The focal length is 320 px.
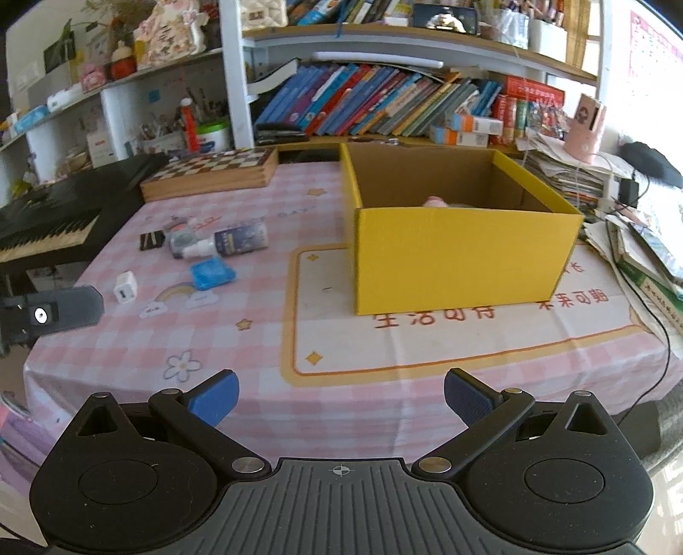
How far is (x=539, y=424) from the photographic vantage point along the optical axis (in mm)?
71

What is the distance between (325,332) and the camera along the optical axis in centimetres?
30.8

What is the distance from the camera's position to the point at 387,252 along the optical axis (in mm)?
272

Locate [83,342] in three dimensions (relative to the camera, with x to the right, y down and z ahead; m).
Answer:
(-0.319, 0.058, 0.291)

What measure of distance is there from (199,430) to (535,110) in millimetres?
961

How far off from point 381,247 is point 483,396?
7.58 inches

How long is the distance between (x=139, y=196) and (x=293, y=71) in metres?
0.448

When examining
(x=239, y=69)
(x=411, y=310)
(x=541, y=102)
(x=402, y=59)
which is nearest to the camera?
(x=411, y=310)

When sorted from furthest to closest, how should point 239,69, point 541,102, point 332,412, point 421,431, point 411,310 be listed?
point 541,102 → point 239,69 → point 411,310 → point 421,431 → point 332,412

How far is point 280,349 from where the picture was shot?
293mm

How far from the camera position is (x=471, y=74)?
2.172ft

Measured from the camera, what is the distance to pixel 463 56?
0.660 metres

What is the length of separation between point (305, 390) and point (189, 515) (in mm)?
223

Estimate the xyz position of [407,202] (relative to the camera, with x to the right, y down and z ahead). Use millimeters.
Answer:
(99, -142, 467)

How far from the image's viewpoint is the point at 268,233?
0.452 m

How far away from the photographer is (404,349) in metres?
0.291

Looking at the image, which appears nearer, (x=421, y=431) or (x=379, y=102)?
(x=421, y=431)

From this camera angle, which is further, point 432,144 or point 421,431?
point 432,144

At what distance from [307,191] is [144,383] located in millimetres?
434

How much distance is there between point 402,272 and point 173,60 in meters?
0.709

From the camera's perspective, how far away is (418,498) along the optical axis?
1.78 inches

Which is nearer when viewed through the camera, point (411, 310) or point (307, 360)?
point (307, 360)

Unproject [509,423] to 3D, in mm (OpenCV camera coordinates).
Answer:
(40, 31, 65)
